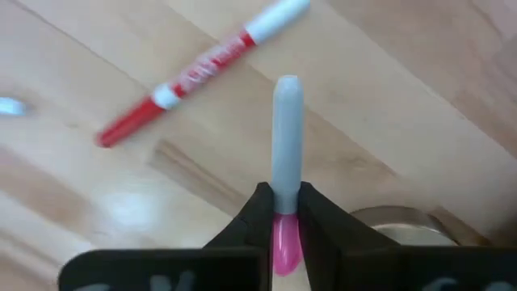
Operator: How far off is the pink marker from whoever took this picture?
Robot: 3.7 inches
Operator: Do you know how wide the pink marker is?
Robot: 0.4 inches
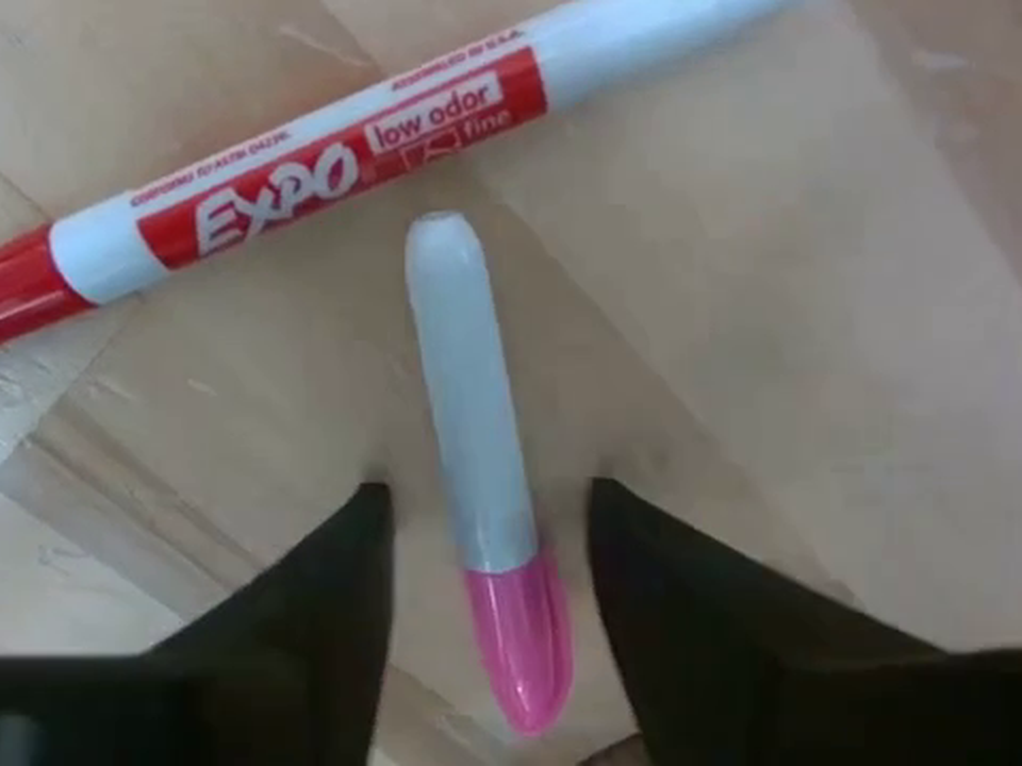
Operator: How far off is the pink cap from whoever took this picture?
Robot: 4.2 inches
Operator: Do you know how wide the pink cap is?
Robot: 0.6 inches
